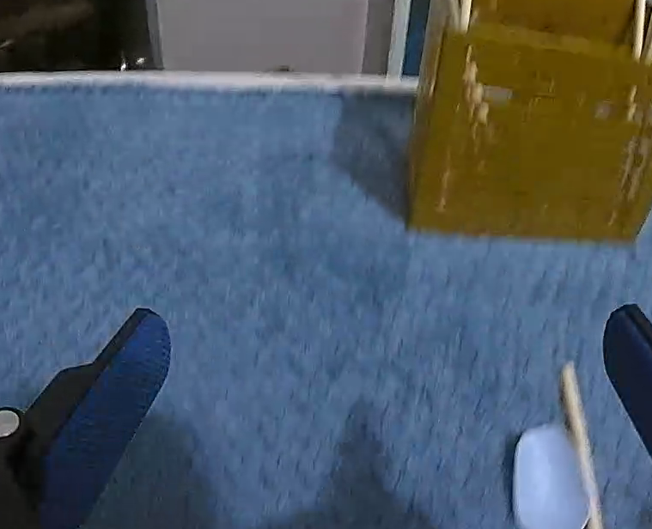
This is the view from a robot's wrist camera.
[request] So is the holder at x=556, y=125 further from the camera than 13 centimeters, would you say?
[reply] yes
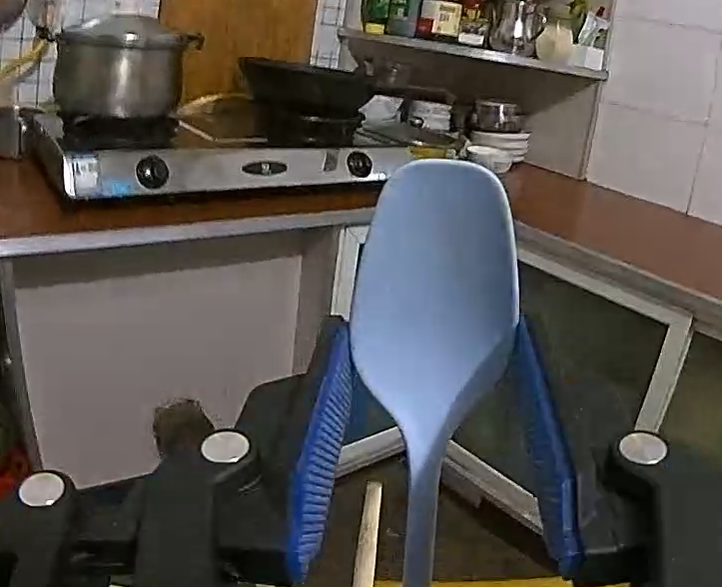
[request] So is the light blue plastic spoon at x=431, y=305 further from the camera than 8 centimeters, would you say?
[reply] yes
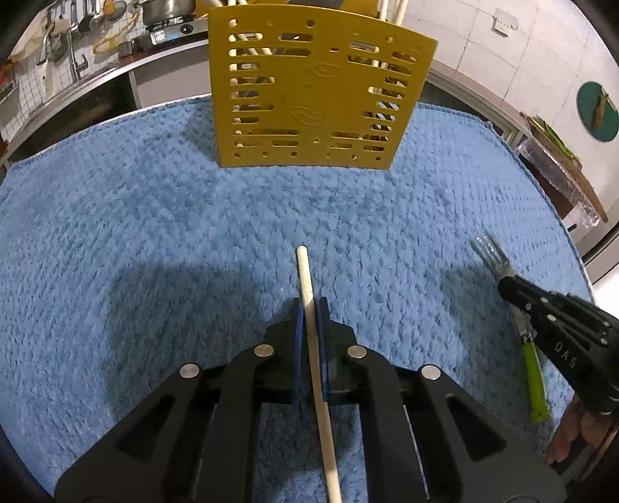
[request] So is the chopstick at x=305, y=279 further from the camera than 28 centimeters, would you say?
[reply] no
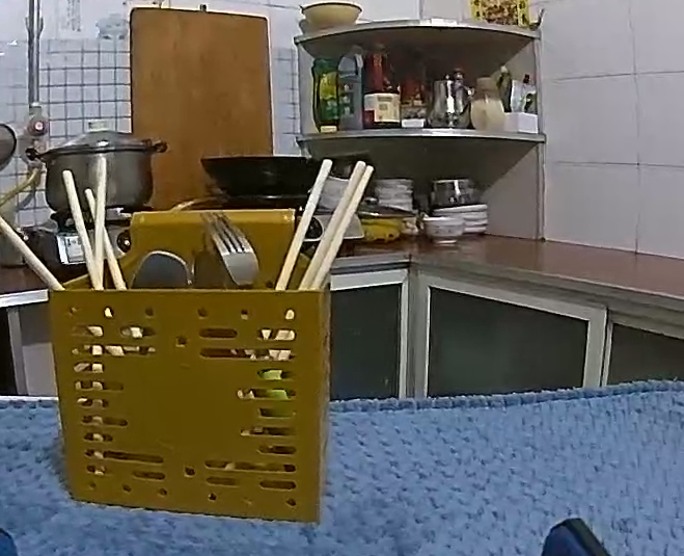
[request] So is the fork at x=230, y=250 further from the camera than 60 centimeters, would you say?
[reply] no
